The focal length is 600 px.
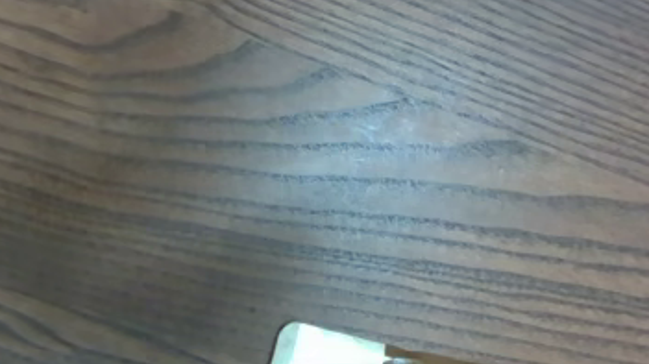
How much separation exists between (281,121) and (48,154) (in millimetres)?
91

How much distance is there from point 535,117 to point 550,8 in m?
0.045

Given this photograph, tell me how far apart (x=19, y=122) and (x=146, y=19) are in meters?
0.063

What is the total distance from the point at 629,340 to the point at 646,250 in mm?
40

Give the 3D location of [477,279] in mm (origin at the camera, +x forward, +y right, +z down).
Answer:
(255, 63, 41)

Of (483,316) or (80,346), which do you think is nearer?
(80,346)

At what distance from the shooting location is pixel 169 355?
23.2 cm

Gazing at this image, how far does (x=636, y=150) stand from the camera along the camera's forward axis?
266mm

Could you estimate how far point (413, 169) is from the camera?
0.249 metres

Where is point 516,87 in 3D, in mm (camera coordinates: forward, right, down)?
(256, 78, -38)

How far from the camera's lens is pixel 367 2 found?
0.244 meters

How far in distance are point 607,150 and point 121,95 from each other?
201mm

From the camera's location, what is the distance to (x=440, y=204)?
25.1 centimetres

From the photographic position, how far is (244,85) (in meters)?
0.236

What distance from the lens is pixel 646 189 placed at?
0.877ft

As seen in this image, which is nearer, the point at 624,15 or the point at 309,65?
the point at 309,65

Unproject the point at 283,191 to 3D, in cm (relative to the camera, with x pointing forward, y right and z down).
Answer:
(24.0, -1.7, 0.4)

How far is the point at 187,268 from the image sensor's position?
23.3cm

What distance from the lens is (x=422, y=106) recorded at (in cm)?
24.9

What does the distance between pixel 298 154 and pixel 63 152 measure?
0.091 meters
